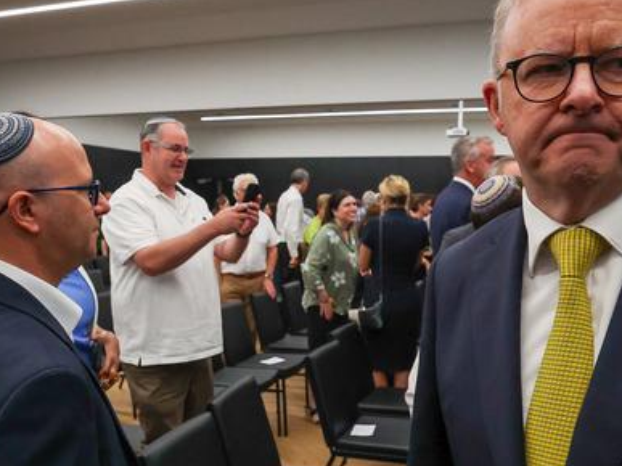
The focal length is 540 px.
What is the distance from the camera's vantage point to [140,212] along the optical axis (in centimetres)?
227

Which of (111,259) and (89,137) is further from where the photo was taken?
(89,137)

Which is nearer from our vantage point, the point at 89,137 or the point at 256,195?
the point at 256,195

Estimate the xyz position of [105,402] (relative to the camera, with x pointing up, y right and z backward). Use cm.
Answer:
(-34, -41, -113)

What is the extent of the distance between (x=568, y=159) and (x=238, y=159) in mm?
12920

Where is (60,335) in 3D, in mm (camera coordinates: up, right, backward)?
(-195, -481, -1099)

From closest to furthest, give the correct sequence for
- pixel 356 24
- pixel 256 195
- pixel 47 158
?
pixel 47 158 < pixel 256 195 < pixel 356 24

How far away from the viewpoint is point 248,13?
243 inches

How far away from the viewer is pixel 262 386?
3.30m

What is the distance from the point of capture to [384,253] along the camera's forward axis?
358 cm

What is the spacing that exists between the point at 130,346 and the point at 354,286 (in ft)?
6.75

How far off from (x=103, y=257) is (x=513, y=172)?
6.31 meters

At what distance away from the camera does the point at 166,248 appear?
2125 mm

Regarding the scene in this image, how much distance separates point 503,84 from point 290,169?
12062mm

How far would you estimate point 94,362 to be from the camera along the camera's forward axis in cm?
197

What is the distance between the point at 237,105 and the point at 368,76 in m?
1.84

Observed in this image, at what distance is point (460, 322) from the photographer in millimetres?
831

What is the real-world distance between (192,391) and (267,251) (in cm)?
264

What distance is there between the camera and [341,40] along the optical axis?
261 inches

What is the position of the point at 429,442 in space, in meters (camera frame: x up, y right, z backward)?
(-0.34, 0.20, -0.89)

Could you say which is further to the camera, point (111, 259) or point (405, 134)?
point (405, 134)

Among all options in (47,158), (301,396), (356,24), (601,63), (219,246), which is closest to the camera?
(601,63)

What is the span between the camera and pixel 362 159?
1201 cm
